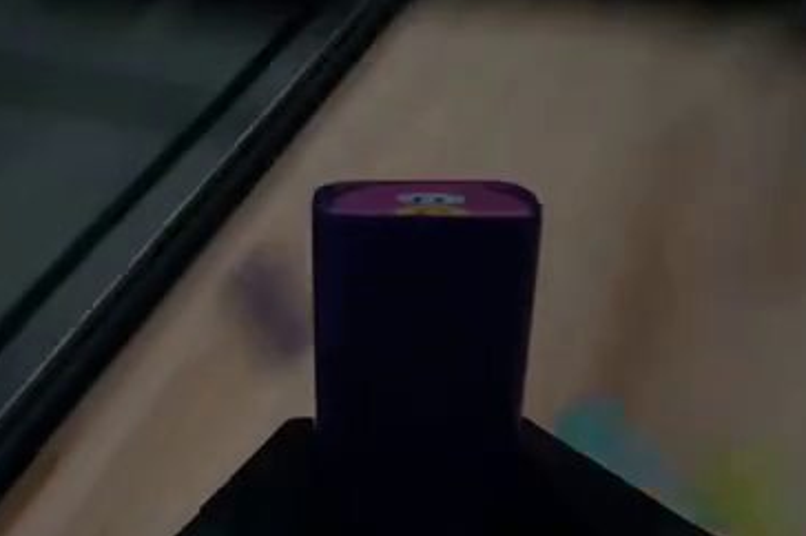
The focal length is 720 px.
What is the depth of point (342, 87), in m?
0.57
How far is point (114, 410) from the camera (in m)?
0.40
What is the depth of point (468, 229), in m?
0.08
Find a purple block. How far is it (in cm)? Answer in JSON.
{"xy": [424, 342], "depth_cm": 8.3}
